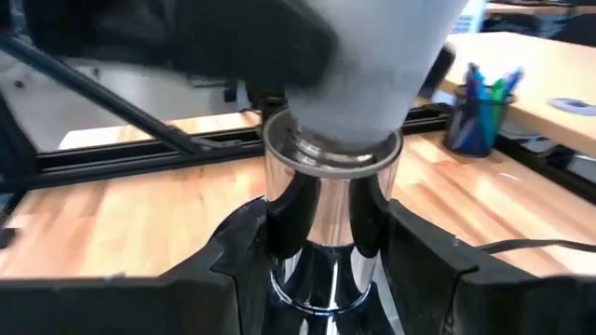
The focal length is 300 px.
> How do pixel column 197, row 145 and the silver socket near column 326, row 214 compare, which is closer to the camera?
The silver socket near column 326, row 214, by the look of it.
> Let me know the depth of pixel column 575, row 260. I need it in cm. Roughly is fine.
Close to 32 centimeters.
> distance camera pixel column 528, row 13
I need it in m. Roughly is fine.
Its depth is about 2.31 meters.
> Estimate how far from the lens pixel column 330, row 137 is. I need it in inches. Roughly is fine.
It's 3 inches away.
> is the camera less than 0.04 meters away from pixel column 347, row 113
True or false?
false
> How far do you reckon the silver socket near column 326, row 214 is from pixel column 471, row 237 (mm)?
It's about 342 millimeters.
